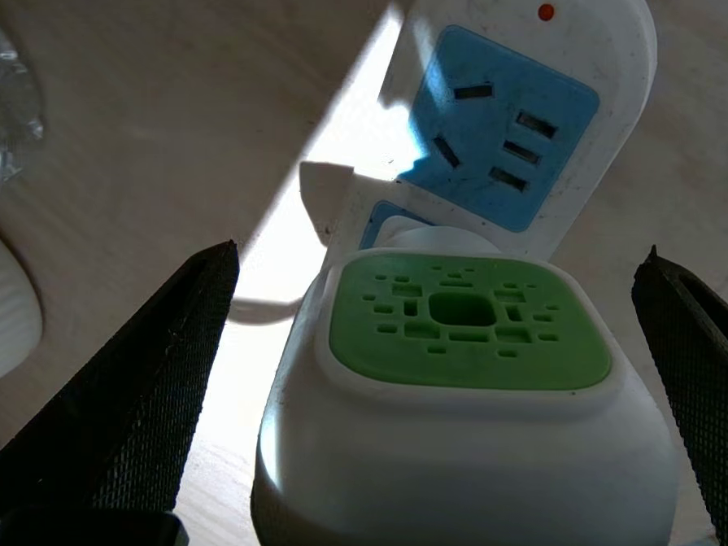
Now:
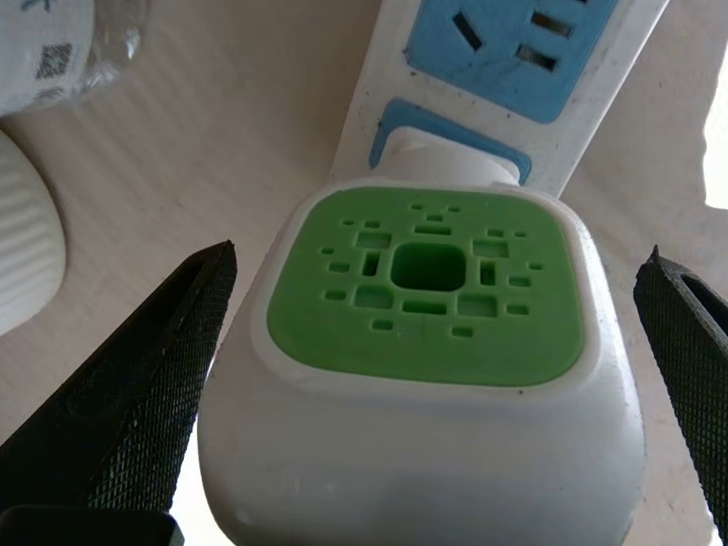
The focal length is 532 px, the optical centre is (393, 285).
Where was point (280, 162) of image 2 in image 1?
[176, 216]
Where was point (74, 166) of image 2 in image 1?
[25, 236]
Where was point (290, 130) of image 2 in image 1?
[176, 189]
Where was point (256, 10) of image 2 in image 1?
[119, 98]
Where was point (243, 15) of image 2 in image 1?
[110, 103]
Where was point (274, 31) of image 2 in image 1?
[138, 112]
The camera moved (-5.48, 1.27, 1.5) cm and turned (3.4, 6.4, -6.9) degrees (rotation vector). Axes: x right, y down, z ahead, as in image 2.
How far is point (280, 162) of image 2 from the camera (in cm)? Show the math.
Match in image 1: (176, 216)
Lens distortion: small
Corrected for the turn = (176, 216) rotated by (-3.4, -6.4, 6.9) degrees = (114, 215)
Shift in x = 114 − 280 = -166 px
Pixels from centre = 114 − 393 = -279 px
Depth = (focal length × move right − pixels from centre × move ahead) ÷ shift = (532 × (-5.48) − (-279) × 1.5) ÷ (-166) = (-2915.36 − (-418.5)) ÷ (-166) = -2496.86 ÷ (-166) = 15.0 cm
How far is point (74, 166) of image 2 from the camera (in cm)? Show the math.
Match in image 1: (25, 236)
Lens distortion: small
Corrected for the turn = (25, 236) rotated by (-3.4, -6.4, 6.9) degrees = (-60, 214)
Shift in x = -60 − 74 = -134 px
Pixels from centre = -60 − 393 = -453 px
Depth = (focal length × move right − pixels from centre × move ahead) ÷ shift = (532 × (-5.48) − (-453) × 1.5) ÷ (-134) = (-2915.36 − (-679.5)) ÷ (-134) = -2235.86 ÷ (-134) = 16.7 cm
